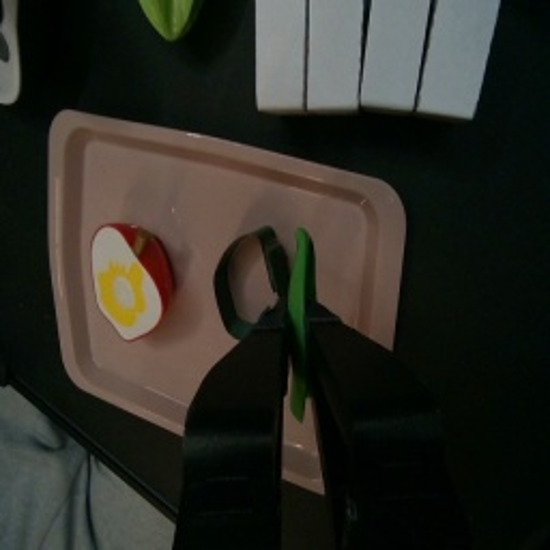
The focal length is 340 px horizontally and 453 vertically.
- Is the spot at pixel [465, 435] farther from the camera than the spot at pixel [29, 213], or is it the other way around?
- the spot at pixel [29, 213]
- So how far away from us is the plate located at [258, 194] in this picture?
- approximately 202 millimeters
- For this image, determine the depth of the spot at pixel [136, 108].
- approximately 218 millimeters
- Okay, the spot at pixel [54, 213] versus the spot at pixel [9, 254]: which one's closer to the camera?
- the spot at pixel [54, 213]
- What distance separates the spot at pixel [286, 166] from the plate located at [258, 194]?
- approximately 24 millimeters
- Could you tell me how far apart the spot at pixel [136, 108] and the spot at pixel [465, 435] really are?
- approximately 251 millimeters
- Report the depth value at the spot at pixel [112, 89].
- approximately 221 millimeters
